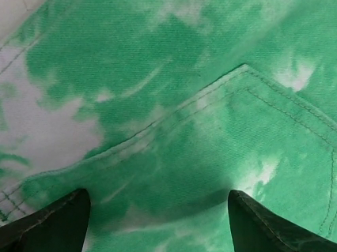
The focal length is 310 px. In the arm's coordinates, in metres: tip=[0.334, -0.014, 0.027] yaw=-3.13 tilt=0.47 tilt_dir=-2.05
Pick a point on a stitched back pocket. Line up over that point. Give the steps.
Stitched back pocket: at (277, 152)
Going straight down, the gripper lands at: (156, 197)
Offset right in the picture ≈ 0.060 m
Offset up in the picture ≈ 0.018 m
Picture right, in the arm's axes = (cos(yaw), sin(yaw)) = (cos(-3.13), sin(-3.13)) = (-1.000, -0.012)
Picture up, in the arm's axes = (-sin(yaw), cos(yaw)) = (0.012, -1.000)
Move = offset right × picture right + offset up × picture up = 0.060 × (-1.000, -0.012) + 0.018 × (0.012, -1.000) = (-0.060, -0.019) m
New position = tip + move = (0.334, -0.014) + (-0.060, -0.019) = (0.274, -0.033) m
Distance to move = √((-0.060)² + (-0.019)²) = 0.063 m
Already lined up (within 0.02 m)? 0.063 ≥ 0.02, so no
